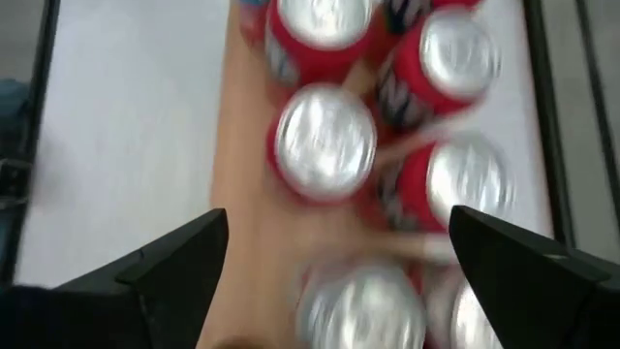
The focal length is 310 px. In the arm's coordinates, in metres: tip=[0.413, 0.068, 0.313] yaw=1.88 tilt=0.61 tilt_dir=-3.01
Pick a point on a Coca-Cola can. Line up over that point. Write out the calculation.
Coca-Cola can: at (438, 73)
Going straight down, the gripper lands at: (297, 243)
Offset right in the picture ~ 0.071 m
Offset up in the picture ~ 0.094 m
Picture right, in the arm's axes = (cos(yaw), sin(yaw)) = (cos(1.88), sin(1.88)) = (-0.304, 0.953)
Picture up, in the arm's axes = (-sin(yaw), cos(yaw)) = (-0.953, -0.304)
Move = offset right * picture right + offset up * picture up = 0.071 * (-0.304, 0.953) + 0.094 * (-0.953, -0.304) = (-0.111, 0.039) m
Target = tip + move = (0.413, 0.068) + (-0.111, 0.039) = (0.302, 0.107) m
Length of the move = sqrt((-0.111)**2 + 0.039**2) = 0.118 m
Lined up to begin with (within 0.02 m)? 0.118 >= 0.02, so no
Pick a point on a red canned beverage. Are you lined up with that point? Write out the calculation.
Red canned beverage: at (317, 40)
Going straight down, the gripper lands at: (297, 243)
Offset right in the picture ~ 0.000 m
Offset up in the picture ~ 0.110 m
Picture right, in the arm's axes = (cos(yaw), sin(yaw)) = (cos(1.88), sin(1.88)) = (-0.304, 0.953)
Picture up, in the arm's axes = (-sin(yaw), cos(yaw)) = (-0.953, -0.304)
Move = offset right * picture right + offset up * picture up = 0.000 * (-0.304, 0.953) + 0.110 * (-0.953, -0.304) = (-0.105, -0.033) m
Target = tip + move = (0.413, 0.068) + (-0.105, -0.033) = (0.308, 0.035) m
Length of the move = sqrt((-0.105)**2 + (-0.033)**2) = 0.110 m
Lined up (within 0.02 m)? 0.110 >= 0.02, so no
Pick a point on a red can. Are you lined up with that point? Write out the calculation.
Red can: at (390, 15)
Going straight down, the gripper lands at: (297, 243)
Offset right in the picture ~ 0.050 m
Offset up in the picture ~ 0.143 m
Picture right, in the arm's axes = (cos(yaw), sin(yaw)) = (cos(1.88), sin(1.88)) = (-0.304, 0.953)
Picture up, in the arm's axes = (-sin(yaw), cos(yaw)) = (-0.953, -0.304)
Move = offset right * picture right + offset up * picture up = 0.050 * (-0.304, 0.953) + 0.143 * (-0.953, -0.304) = (-0.151, 0.004) m
Target = tip + move = (0.413, 0.068) + (-0.151, 0.004) = (0.262, 0.072) m
Length of the move = sqrt((-0.151)**2 + 0.004**2) = 0.151 m
Lined up (within 0.02 m)? 0.151 >= 0.02, so no
